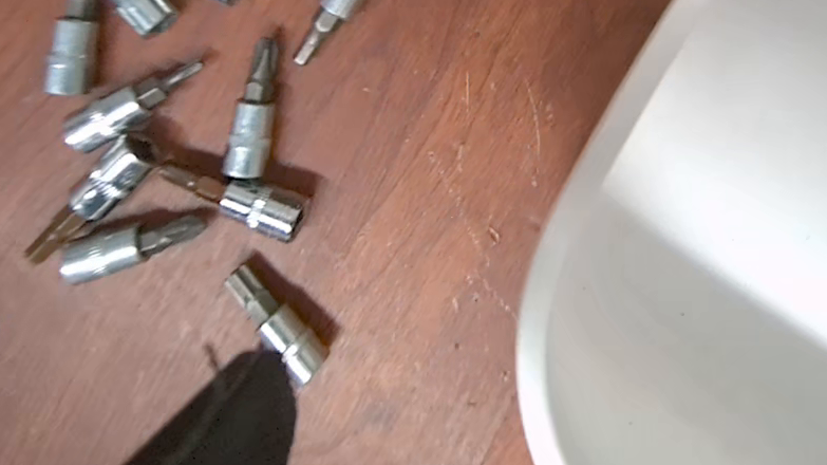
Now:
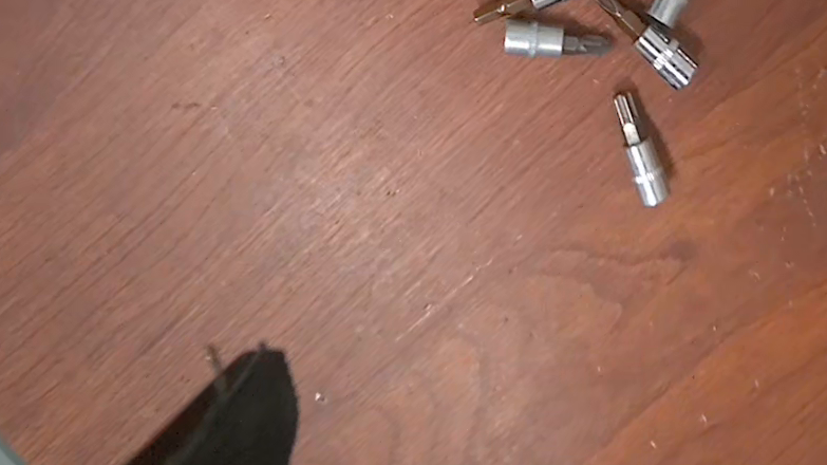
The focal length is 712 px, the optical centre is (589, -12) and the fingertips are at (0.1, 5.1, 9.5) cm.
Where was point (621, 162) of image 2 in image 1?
[264, 344]
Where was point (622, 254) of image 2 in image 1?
[313, 444]
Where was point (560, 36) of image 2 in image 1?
[131, 238]
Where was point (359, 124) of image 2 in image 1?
out of view
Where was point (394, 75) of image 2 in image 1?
out of view
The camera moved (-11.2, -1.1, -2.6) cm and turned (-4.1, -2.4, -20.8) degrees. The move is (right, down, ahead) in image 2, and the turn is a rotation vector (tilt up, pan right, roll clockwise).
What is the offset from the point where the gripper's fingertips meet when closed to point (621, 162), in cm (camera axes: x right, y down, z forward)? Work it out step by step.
Match in image 1: (264, 344)
Lens distortion: small
Without the rotation = (264, 344) rotated by (4.1, 2.4, 20.8) degrees = (216, 152)
Parallax in x = 216 − 621 = -405 px
Pixels from centre = 216 − 589 = -373 px
Depth = (focal length × move right − pixels from centre × move ahead) / parallax = (712 × (-11.2) − (-373) × (-2.6)) / (-405) = (-7974.4 − 969.8) / (-405) = -8944.2 / (-405) = 22.1 cm
Right of the camera ≈ 1.0 cm
Down from the camera ≈ 5.0 cm
Offset = (right, down, depth) − fingertips = (1.0, 5.0, 22.1) − (0.1, 5.1, 9.5) = (0.9, -0.1, 12.6) cm
If I closed now, would that point be between the fingertips? no
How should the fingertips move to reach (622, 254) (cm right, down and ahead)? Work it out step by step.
Match in image 1: (313, 444)
Lens distortion: small
Without the rotation = (313, 444) rotated by (4.1, 2.4, 20.8) degrees = (229, 255)
Parallax in x = 229 − 622 = -393 px
Pixels from centre = 229 − 589 = -360 px
Depth = (focal length × move right − pixels from centre × move ahead) / parallax = (712 × (-11.2) − (-360) × (-2.6)) / (-393) = (-7974.4 − 936) / (-393) = -8910.4 / (-393) = 22.7 cm
Right of the camera ≈ 1.1 cm
Down from the camera ≈ 7.9 cm
Offset = (right, down, depth) − fingertips = (1.1, 7.9, 22.7) − (0.1, 5.1, 9.5) = (1.0, 2.8, 13.2) cm
If I closed now, would that point be between the fingertips? no
